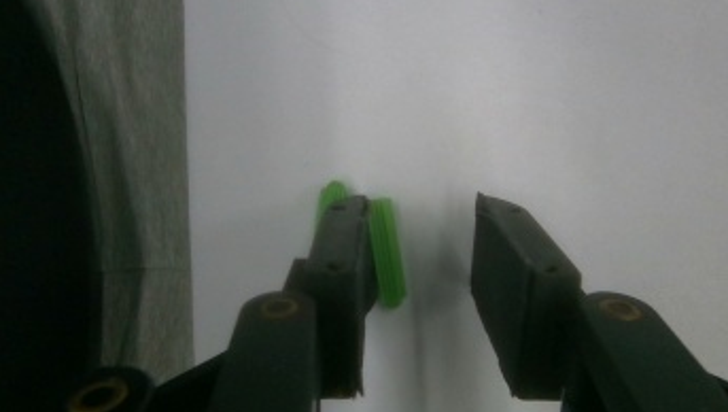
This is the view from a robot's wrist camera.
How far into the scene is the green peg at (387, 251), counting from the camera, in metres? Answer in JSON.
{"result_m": 0.109}
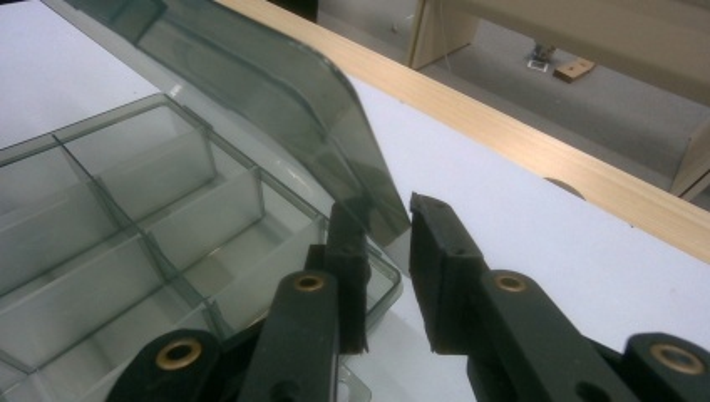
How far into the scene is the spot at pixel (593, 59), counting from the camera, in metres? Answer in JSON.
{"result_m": 1.284}
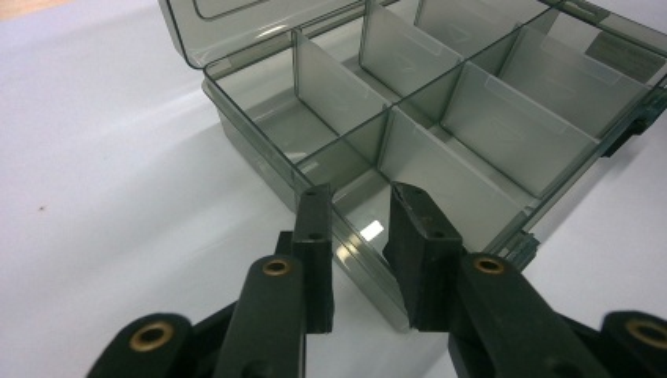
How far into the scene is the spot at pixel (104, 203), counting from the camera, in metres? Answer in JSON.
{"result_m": 0.152}
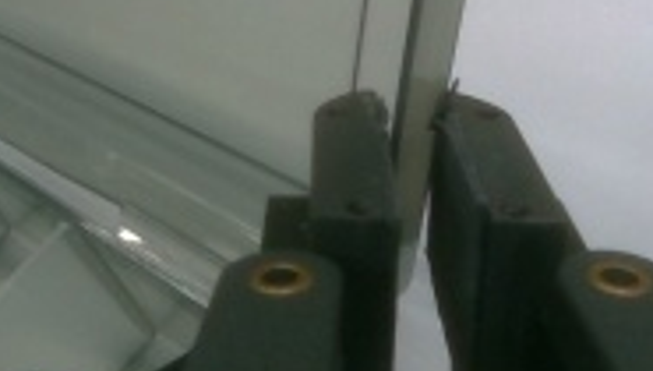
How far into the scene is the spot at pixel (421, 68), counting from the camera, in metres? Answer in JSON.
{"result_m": 0.101}
